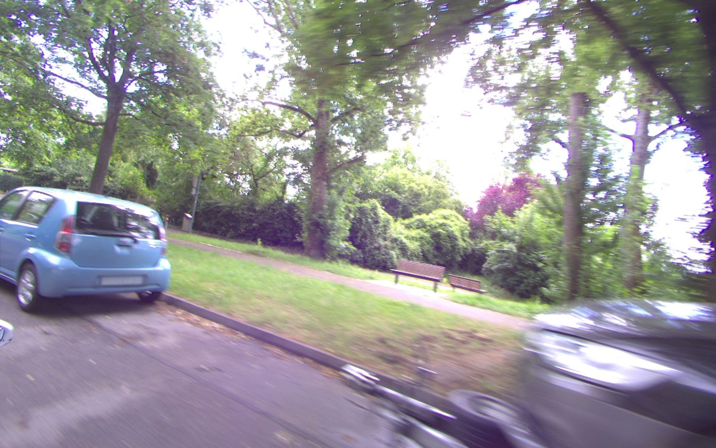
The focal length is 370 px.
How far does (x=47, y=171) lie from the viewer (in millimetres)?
26924

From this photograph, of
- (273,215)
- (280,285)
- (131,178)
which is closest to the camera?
(280,285)

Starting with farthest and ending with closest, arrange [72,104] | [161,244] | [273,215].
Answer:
[273,215] → [72,104] → [161,244]

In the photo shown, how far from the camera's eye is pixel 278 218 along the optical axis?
75.8ft

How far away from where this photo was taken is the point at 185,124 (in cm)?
1578

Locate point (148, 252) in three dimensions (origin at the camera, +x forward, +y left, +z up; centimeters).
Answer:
(529, 304, -25)

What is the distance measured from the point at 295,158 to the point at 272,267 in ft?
40.6

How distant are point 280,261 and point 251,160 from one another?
12.9 m

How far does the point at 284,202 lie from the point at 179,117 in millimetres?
11411

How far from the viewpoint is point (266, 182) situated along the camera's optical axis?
2799 cm

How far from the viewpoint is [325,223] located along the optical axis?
15.3m

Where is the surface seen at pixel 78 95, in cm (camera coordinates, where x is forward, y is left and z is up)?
(1697, 1295, 616)

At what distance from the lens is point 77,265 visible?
15.1 ft

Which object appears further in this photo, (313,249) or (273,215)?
(273,215)

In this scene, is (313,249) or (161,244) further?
(313,249)

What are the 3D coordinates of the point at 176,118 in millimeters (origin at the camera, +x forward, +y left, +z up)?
(14979, 7431, 4517)

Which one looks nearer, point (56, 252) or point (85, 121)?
point (56, 252)

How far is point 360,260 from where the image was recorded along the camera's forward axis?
21.5 meters

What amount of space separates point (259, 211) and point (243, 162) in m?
4.96

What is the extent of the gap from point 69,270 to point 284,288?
142 inches

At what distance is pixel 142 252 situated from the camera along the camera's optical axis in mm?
5211

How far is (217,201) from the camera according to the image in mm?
23777

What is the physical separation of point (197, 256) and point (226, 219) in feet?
44.5
